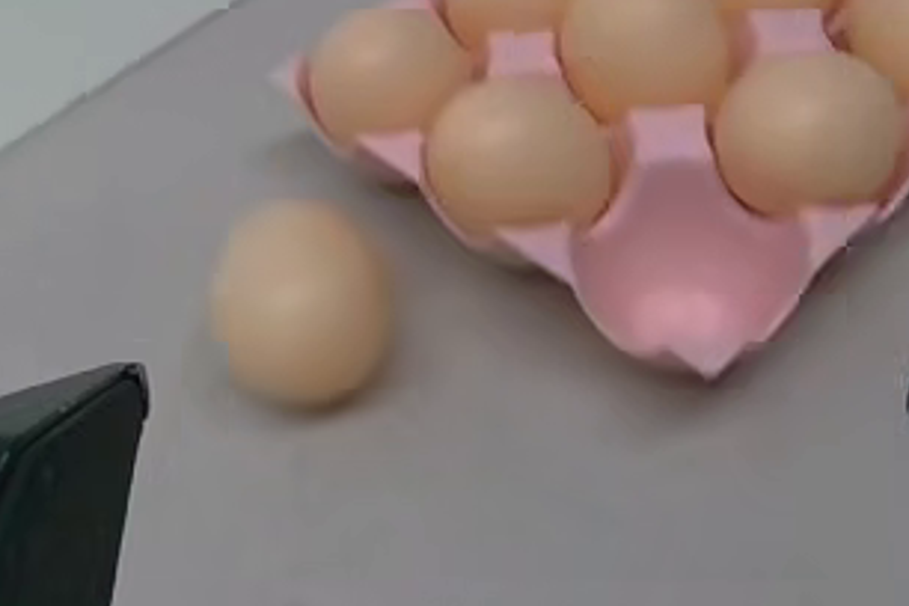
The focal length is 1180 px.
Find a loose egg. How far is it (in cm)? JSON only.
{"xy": [304, 304], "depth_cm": 23.6}
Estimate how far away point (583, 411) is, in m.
0.247
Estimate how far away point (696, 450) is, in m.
0.239
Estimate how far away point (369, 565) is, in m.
0.223
